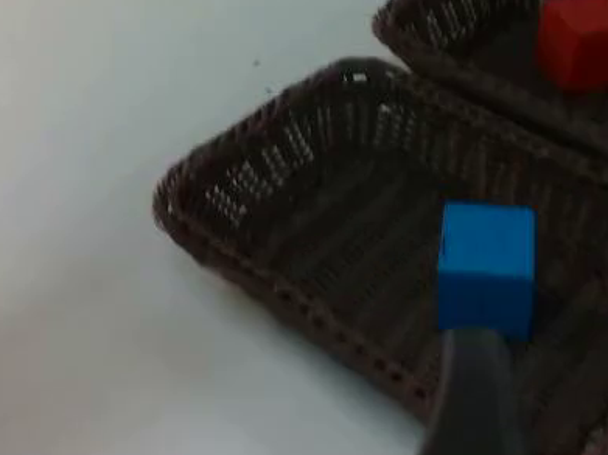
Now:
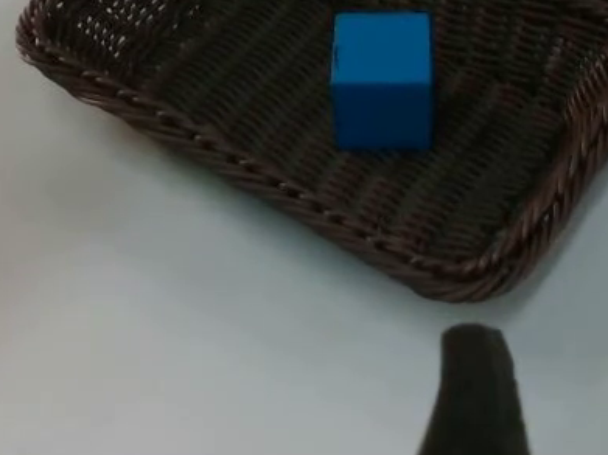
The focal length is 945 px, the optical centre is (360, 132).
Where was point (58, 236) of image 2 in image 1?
[168, 395]
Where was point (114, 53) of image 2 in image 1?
[235, 222]
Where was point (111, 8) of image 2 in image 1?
[236, 180]
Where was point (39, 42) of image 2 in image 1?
[172, 210]
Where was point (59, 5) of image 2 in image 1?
[193, 176]
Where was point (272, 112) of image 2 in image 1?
[377, 290]
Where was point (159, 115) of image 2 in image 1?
[276, 289]
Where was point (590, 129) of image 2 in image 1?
out of view
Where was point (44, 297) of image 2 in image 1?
[150, 454]
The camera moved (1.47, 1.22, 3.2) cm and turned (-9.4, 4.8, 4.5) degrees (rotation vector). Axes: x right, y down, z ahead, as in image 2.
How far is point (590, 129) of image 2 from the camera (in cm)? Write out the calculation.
In image 1: out of view, so can't triangulate
Estimated depth ≈ 42.6 cm
